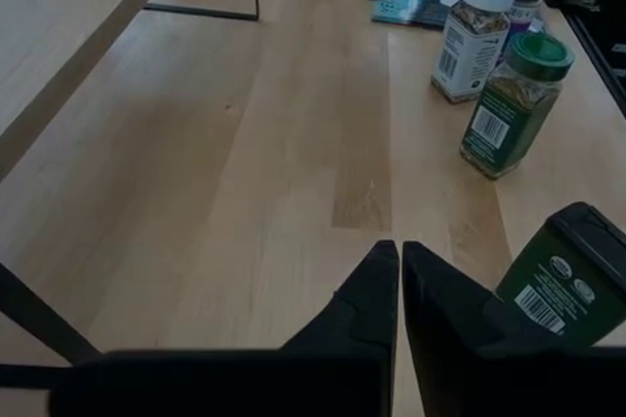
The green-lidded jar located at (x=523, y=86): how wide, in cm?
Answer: around 5.1 centimeters
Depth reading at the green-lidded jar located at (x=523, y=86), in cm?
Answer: around 29.1 centimeters
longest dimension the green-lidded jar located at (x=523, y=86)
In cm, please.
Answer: around 11.1 centimeters
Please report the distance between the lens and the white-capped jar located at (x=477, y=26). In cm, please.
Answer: around 35.8 centimeters
